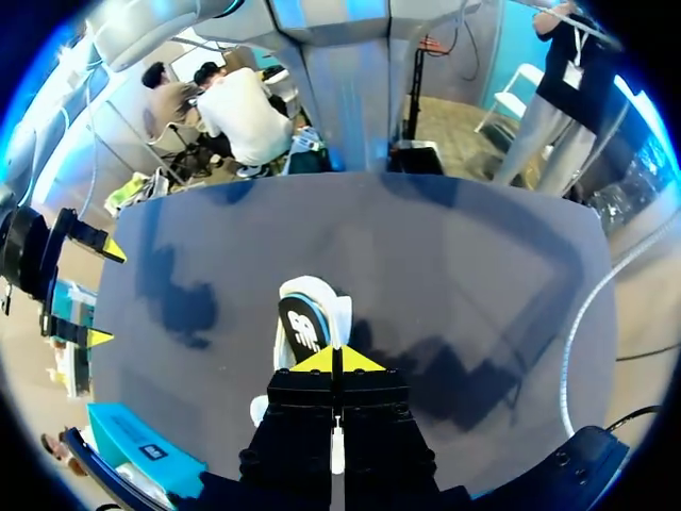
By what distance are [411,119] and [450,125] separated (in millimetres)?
831

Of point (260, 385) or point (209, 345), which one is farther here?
point (209, 345)

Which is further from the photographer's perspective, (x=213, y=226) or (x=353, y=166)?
(x=353, y=166)

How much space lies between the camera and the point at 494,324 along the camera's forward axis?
0.964ft

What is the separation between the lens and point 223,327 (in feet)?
1.165

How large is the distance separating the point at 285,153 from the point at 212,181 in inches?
29.89

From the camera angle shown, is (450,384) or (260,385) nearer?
(450,384)

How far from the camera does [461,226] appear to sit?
35.9 centimetres

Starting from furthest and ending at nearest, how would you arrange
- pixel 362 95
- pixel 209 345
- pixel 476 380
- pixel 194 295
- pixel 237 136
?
pixel 237 136, pixel 362 95, pixel 194 295, pixel 209 345, pixel 476 380

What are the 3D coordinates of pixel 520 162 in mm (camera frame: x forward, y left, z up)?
(893, -1061, 573)

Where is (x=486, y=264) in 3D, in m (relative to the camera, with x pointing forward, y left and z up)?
(0.329, -0.256, -0.007)

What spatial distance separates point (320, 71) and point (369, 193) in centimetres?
39.9

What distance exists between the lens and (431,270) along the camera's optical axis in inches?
13.43

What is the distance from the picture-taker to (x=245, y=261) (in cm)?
39.4

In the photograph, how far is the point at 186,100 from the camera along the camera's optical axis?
3.751 feet

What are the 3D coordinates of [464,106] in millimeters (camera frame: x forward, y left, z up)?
(1547, -1218, 1489)

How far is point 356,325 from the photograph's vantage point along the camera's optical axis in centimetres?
32.8

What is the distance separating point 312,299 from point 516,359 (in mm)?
353

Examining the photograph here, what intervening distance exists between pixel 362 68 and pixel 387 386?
2.112ft

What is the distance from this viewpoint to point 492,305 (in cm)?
30.5

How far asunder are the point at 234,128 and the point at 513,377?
1533 millimetres

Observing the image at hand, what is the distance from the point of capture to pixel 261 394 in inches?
12.10

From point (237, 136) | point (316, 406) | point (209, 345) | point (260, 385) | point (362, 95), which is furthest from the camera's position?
point (237, 136)
